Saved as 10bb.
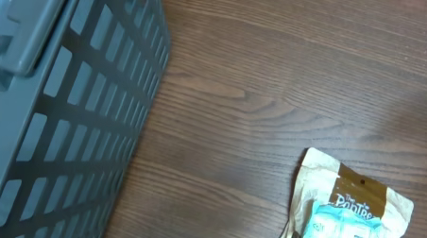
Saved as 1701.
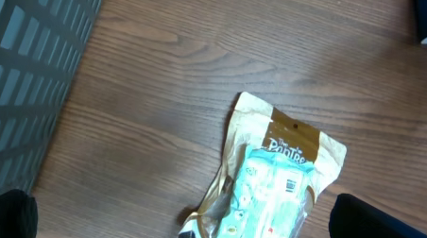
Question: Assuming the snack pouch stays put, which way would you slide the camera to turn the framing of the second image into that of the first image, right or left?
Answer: Left

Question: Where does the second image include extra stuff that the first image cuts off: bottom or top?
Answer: Bottom

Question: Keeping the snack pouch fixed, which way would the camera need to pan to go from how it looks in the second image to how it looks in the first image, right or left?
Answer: Left

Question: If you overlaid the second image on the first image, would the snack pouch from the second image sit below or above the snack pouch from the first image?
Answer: Above

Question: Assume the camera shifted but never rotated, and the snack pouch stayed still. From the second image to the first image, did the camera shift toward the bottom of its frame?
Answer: No

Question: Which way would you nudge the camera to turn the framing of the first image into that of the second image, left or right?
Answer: Right

